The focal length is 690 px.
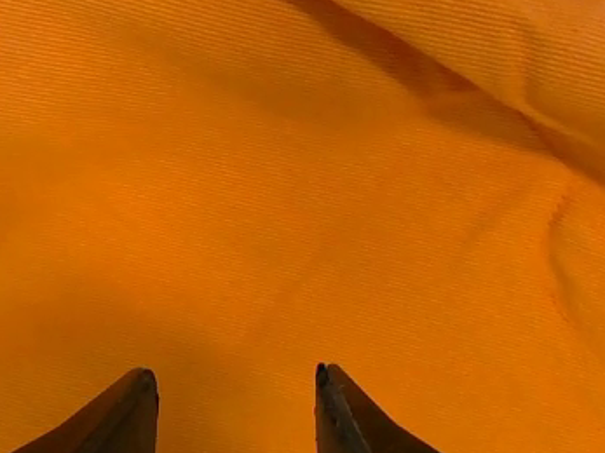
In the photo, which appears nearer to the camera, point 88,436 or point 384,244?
point 88,436

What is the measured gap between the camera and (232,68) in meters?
0.214

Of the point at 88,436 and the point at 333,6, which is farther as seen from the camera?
the point at 333,6

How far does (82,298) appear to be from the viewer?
8.85 inches

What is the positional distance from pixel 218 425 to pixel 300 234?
2.75 inches

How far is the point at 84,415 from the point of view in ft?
0.358

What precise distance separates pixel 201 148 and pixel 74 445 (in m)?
0.138

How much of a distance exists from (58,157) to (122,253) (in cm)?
3.7

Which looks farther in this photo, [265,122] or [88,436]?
[265,122]

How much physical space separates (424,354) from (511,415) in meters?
0.035

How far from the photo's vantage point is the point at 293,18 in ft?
0.676

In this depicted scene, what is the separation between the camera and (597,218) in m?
0.223

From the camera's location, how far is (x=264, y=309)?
224mm

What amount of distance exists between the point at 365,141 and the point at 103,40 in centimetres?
8.5

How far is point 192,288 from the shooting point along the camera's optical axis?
0.225 m

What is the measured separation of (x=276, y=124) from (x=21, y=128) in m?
0.080

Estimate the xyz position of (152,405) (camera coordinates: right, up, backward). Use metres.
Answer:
(-0.030, -0.036, -0.134)

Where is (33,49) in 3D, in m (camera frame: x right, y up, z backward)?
(-0.080, 0.052, -0.204)

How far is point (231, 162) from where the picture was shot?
8.75 inches

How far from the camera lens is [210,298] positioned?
0.225 metres

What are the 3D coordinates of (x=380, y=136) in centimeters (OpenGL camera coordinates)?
(2.4, 2.8, -22.2)
